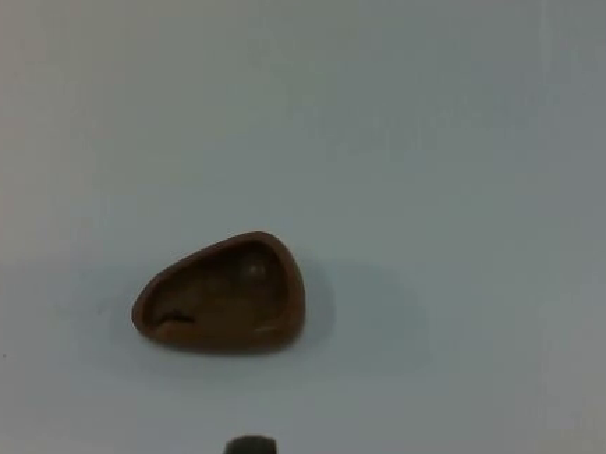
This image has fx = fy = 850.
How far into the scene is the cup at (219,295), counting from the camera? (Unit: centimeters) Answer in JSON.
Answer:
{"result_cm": 47}
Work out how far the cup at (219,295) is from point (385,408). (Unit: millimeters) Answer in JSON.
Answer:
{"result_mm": 113}
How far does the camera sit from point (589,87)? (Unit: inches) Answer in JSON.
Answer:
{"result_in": 23}
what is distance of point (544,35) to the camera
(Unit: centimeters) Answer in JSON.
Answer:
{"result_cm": 64}
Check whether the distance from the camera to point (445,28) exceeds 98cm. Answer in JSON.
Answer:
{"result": false}
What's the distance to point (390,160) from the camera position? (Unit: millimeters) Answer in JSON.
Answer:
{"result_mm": 556}
